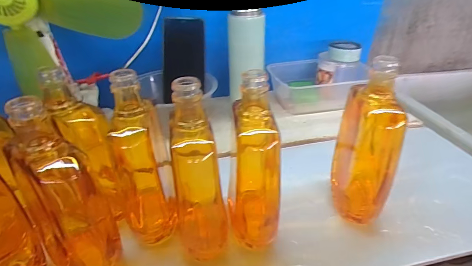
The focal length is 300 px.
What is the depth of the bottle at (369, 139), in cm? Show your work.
Edge pixels: (389, 56), (351, 221)
Actual span across the line of sight ≈ 19.8 cm
Apparent span = sqrt((389 - 351)^2 + (221 - 56)^2) = 169 px
Depth = focal length * actual span / apparent span = 300 * 19.8 / 169 = 35.1 cm
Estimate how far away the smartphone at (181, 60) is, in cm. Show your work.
Edge pixels: (171, 17), (171, 103)
Actual span across the line of sight ≈ 15.5 cm
Apparent span = 103 - 17 = 86 px
Depth = focal length * actual span / apparent span = 300 * 15.5 / 86 = 54.1 cm
